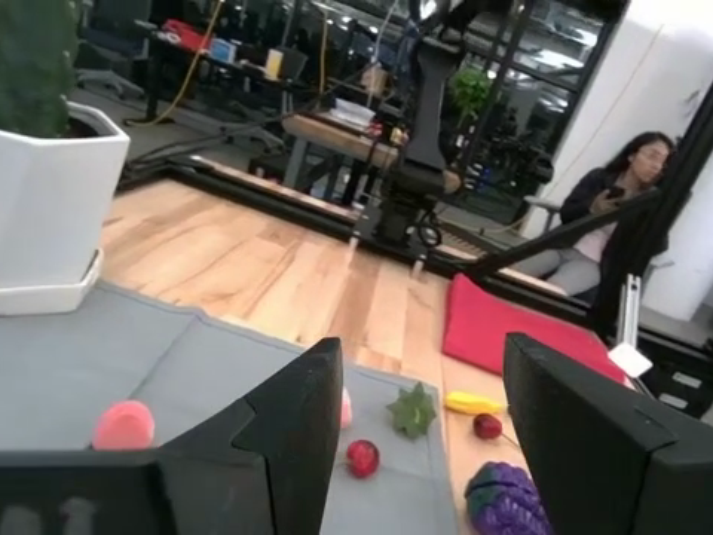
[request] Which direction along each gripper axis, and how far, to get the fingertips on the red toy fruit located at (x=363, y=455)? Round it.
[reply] Travel 2 cm left, 17 cm down and 17 cm forward.
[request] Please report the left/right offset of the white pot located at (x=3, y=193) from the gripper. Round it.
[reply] Estimate: 25 cm left.
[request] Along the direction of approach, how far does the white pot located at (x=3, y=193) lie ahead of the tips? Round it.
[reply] The white pot located at (x=3, y=193) is 20 cm ahead.
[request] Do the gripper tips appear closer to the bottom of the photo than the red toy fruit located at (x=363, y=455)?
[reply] No.
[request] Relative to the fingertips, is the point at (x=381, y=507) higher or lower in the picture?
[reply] The point at (x=381, y=507) is lower in the picture.
